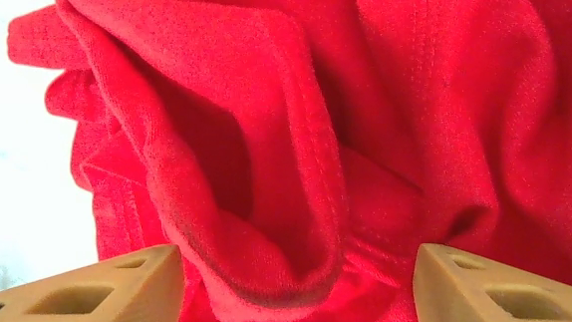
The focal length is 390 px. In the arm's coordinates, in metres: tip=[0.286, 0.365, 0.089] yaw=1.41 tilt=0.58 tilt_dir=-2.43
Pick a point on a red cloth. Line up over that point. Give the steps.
Red cloth: pixel (324, 79)
Going straight down, the gripper lands at: (383, 187)
Gap right in the image ≈ -0.004 m
Gap up in the image ≈ 0.044 m
Image right, in the arm's axes = (cos(yaw), sin(yaw)) = (cos(1.41), sin(1.41)) = (0.160, 0.987)
Image up, in the arm's axes = (-sin(yaw), cos(yaw)) = (-0.987, 0.160)
Move = gap right * image right + gap up * image up = -0.004 * (0.160, 0.987) + 0.044 * (-0.987, 0.160) = (-0.044, 0.003) m
New position = tip + move = (0.286, 0.365) + (-0.044, 0.003) = (0.242, 0.368) m
Distance to move = sqrt((-0.044)^2 + 0.003^2) = 0.044 m
Lined up before moving (within 0.02 m)? 0.044 >= 0.02, so no
